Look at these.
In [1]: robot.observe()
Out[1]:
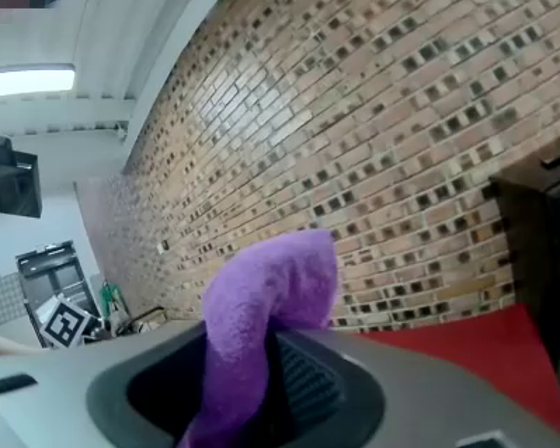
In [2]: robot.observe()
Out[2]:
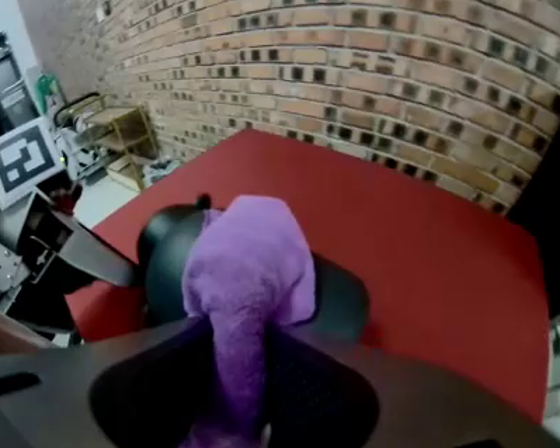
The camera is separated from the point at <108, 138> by four feet.
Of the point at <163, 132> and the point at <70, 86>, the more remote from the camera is the point at <70, 86>.
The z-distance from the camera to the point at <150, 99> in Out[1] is four feet.
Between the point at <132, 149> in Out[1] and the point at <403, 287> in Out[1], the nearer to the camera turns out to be the point at <403, 287> in Out[1].
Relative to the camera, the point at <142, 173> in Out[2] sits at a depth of five feet.
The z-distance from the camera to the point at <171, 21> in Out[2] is two feet.
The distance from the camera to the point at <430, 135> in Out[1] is two feet.
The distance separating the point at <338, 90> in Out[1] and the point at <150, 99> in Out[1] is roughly five feet.
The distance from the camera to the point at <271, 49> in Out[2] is two feet.
